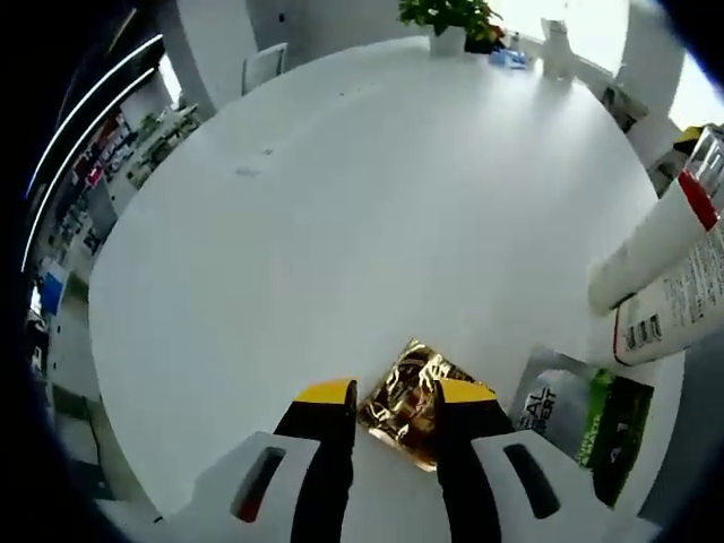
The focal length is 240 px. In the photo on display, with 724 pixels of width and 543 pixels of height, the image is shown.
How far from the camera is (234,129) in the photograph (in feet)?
1.167

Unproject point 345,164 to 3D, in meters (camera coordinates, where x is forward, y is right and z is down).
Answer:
(0.227, -0.040, -0.117)

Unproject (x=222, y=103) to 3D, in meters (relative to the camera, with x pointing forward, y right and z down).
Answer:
(1.324, -1.449, -1.551)

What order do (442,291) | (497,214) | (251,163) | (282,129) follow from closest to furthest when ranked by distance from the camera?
(442,291) → (497,214) → (251,163) → (282,129)

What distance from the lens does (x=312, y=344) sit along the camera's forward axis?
0.480 feet

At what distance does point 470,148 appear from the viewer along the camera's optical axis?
8.86 inches

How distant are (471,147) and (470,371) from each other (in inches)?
8.96

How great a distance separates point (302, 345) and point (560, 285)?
0.191m

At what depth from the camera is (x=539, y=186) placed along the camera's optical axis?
0.193 meters

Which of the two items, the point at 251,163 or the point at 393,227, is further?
the point at 251,163

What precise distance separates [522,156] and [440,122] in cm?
11.3

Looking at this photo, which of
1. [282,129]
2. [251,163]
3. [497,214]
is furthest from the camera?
[282,129]

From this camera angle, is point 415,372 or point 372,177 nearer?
point 415,372

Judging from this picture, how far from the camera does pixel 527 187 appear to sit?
192 mm

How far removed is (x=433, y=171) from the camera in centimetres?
20.9

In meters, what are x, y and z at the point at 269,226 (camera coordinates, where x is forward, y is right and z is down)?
(0.198, -0.105, -0.046)

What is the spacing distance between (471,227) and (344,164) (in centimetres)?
14.5

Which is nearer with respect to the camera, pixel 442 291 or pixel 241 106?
pixel 442 291

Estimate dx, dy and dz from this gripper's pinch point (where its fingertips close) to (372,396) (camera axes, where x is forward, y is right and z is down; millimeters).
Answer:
(2, -4, 18)

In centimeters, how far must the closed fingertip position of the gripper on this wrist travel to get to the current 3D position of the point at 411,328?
3.4

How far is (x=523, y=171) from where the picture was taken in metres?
0.203

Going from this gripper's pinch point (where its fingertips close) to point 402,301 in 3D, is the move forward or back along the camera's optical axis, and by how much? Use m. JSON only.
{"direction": "forward", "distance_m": 0.030}

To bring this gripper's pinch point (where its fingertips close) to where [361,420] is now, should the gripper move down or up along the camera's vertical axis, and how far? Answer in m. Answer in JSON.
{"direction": "down", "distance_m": 0.031}

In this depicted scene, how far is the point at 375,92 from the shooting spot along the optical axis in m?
0.335

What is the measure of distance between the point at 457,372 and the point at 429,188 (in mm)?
152

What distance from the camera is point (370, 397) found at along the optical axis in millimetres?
126

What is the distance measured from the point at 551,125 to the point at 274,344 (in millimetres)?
476
